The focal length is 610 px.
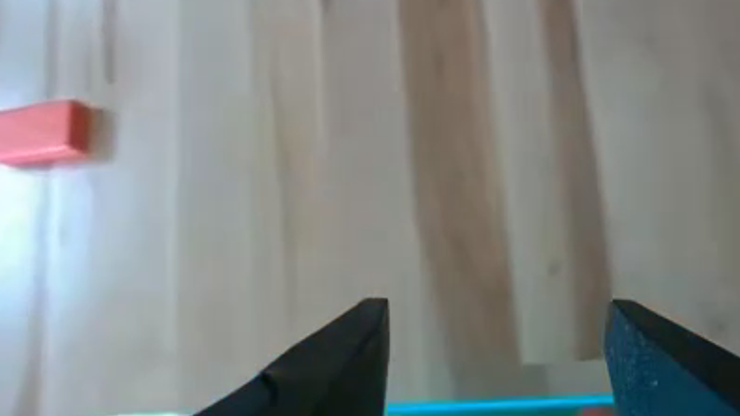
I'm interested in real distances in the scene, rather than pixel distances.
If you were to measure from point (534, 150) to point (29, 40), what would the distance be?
0.33 m

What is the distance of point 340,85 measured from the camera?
1.065 ft

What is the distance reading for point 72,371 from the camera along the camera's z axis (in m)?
0.35

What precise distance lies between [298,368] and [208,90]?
30.2cm

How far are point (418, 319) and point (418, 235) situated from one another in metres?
0.04

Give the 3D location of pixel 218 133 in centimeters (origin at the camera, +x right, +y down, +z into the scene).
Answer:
(-8.1, -4.0, 34.8)

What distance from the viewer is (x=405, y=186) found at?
29.9cm

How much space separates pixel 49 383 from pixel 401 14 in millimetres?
279

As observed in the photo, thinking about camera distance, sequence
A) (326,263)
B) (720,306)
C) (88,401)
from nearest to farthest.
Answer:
1. (720,306)
2. (326,263)
3. (88,401)

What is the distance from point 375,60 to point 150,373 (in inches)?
7.94

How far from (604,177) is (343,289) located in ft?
0.44

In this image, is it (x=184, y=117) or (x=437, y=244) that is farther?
(x=184, y=117)

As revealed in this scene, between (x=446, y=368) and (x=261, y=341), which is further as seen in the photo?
(x=261, y=341)

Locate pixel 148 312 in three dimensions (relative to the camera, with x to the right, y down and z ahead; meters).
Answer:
(-0.117, 0.056, 0.341)

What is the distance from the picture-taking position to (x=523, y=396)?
257mm

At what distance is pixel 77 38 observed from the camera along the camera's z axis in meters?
0.40

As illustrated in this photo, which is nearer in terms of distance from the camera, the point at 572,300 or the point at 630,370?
the point at 630,370

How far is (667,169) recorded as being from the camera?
0.25 metres

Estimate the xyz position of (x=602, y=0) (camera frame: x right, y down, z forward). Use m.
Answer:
(0.111, -0.099, 0.279)

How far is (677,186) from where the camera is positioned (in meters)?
0.25

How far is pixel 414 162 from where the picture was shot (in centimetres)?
29.9

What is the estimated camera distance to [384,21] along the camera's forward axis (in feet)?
1.06

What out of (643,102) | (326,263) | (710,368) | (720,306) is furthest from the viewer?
(326,263)
